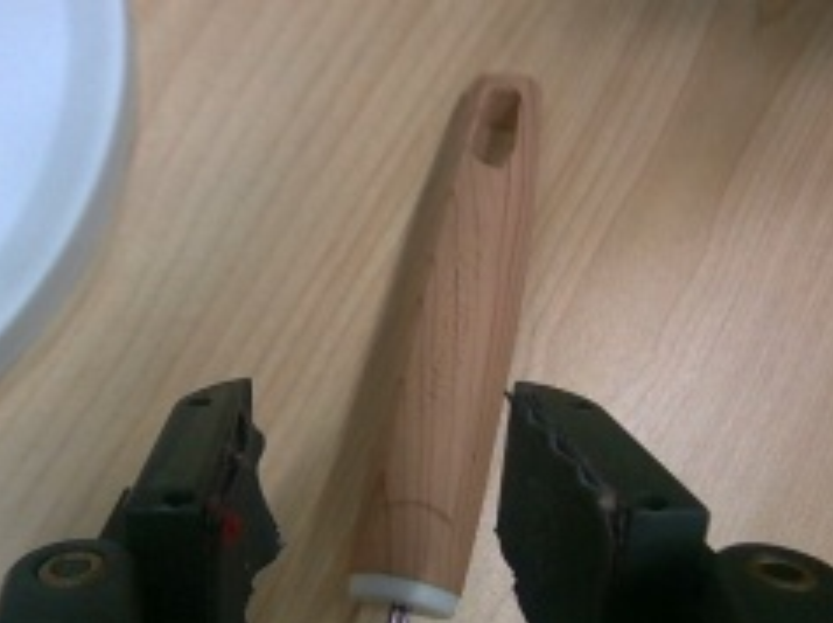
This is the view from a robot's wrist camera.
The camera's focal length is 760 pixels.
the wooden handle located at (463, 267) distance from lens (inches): 5.9
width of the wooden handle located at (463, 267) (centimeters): 1.9
